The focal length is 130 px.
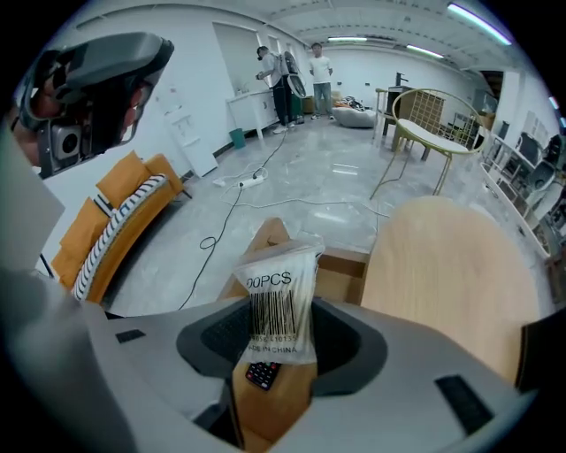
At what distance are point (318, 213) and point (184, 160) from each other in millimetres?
1917

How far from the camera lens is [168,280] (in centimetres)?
68.1

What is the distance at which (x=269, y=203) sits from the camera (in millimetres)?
930

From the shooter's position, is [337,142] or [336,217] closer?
[336,217]

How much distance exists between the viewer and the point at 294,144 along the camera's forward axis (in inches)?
63.54

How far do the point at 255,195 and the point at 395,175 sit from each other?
123.7cm

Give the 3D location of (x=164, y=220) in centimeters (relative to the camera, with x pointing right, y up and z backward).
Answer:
(-120.6, 9.8, -110.6)

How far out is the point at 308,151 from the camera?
1398mm

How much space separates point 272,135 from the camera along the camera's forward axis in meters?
2.093

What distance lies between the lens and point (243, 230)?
82.0cm

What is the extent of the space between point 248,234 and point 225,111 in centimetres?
233.0

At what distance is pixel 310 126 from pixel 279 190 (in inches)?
86.12

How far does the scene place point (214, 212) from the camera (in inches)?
38.94

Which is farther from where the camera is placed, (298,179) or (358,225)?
(298,179)

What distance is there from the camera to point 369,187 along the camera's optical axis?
877 millimetres

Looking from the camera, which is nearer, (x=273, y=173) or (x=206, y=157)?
(x=273, y=173)

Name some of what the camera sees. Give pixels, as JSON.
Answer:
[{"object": "black remote", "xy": [263, 375]}, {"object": "open drawer", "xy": [347, 258]}, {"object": "clear plastic packet", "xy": [281, 296]}]

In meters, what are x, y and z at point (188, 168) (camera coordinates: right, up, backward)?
(-1.325, 0.879, -1.579)
